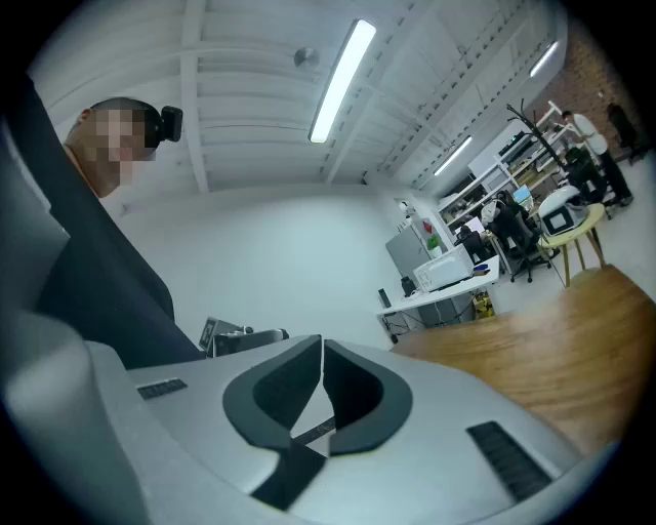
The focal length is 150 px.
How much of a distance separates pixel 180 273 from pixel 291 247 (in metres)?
1.111

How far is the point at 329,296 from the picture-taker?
1533 mm

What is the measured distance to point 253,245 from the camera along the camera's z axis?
147.6 centimetres

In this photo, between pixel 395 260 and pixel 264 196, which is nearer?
pixel 264 196

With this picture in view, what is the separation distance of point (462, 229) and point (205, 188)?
4.190 m

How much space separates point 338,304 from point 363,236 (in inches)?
39.82

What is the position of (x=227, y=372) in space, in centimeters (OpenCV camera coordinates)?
(-5.2, 5.9, 6.3)

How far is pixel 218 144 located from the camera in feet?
3.983

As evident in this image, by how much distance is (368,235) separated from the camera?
6.923ft

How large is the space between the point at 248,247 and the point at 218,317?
2.314ft

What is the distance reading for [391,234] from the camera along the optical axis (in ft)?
7.588

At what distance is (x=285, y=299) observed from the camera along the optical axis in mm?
1370

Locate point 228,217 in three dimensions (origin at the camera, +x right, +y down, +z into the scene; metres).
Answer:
(-1.061, -0.460, 1.494)

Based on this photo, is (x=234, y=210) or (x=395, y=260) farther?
(x=395, y=260)

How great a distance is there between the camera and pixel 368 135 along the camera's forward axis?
6.236 ft

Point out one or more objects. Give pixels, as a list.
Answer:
- table (554,349)

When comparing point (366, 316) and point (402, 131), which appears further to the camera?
point (402, 131)

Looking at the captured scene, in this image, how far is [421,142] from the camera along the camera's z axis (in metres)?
2.077
